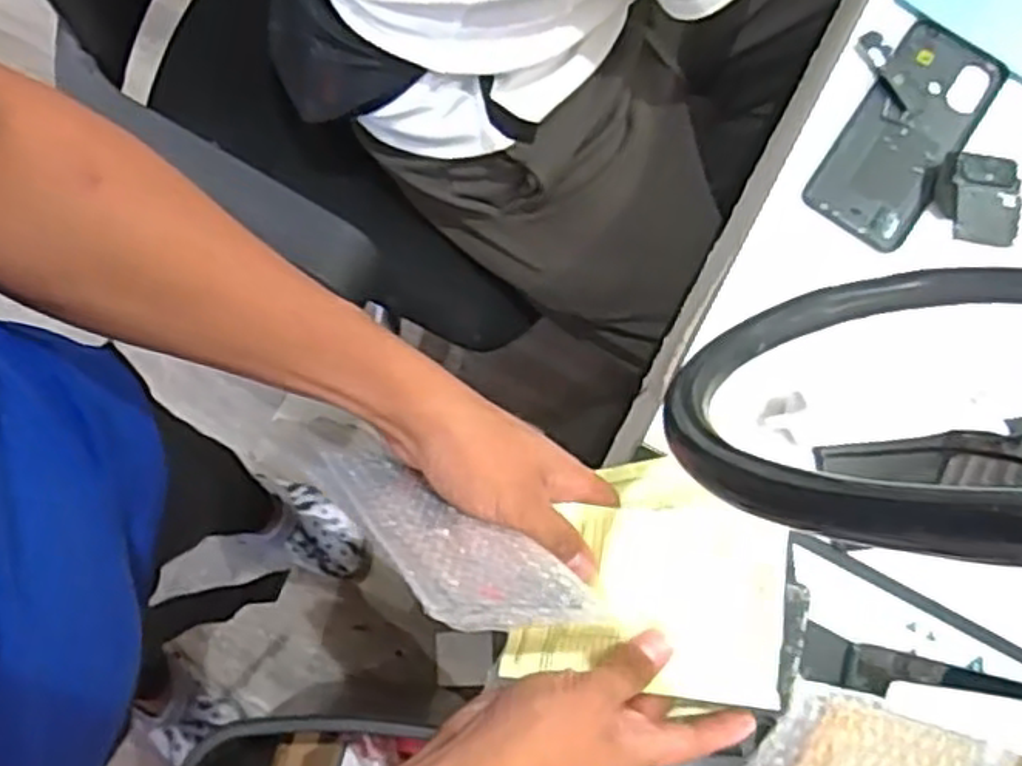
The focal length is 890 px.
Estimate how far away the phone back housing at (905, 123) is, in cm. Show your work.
Opposite edges: (950, 34), (833, 224)
Real span ≈ 15.3 cm
Apparent span = √((950 − 833)² + (224 − 34)²) = 223 px
Distance from the camera = focal length × real span / apparent span = 890 × 15.3 / 223 = 61.1 cm
